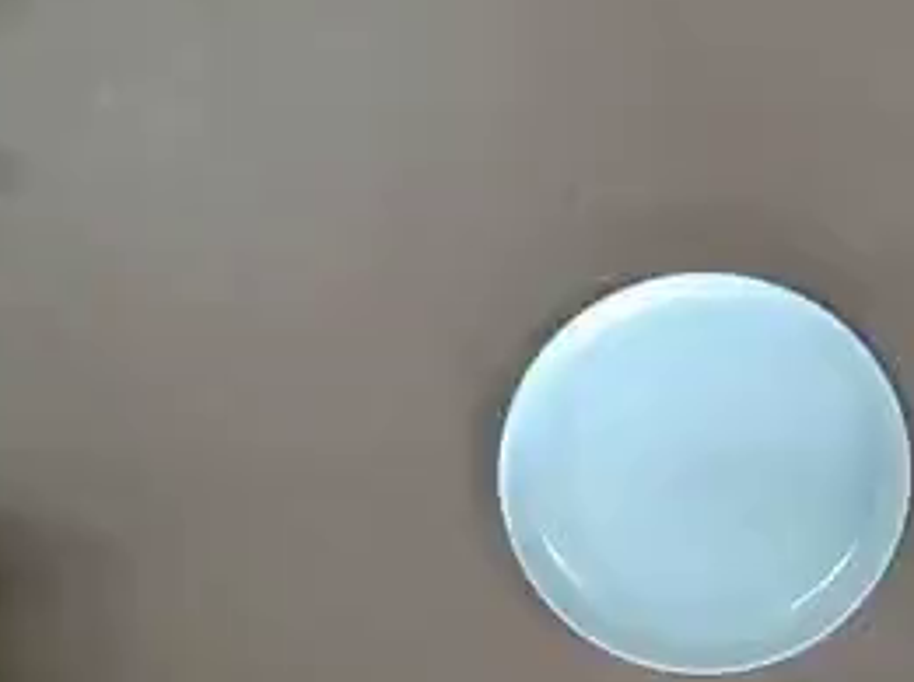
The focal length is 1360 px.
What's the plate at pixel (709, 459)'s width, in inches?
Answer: 7.3 in
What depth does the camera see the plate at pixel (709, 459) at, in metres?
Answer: 0.620 m
